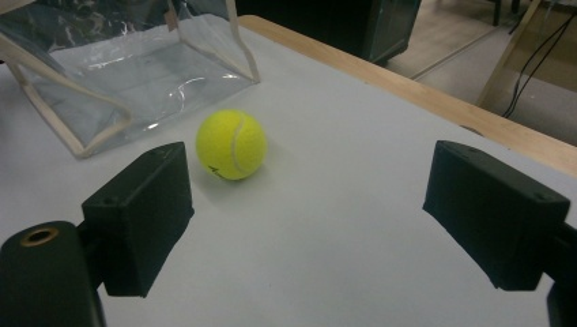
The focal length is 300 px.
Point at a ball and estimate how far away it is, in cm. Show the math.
Pixel: (232, 145)
Endpoints: (199, 127), (263, 160)
Apparent span = sqrt((263 - 199)^2 + (160 - 127)^2) = 72 px
Real span ≈ 6.6 cm
Depth = focal length * real span / apparent span = 300 * 6.6 / 72 = 27.5 cm
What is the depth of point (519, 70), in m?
1.23
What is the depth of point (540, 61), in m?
1.15
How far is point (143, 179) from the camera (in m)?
0.07
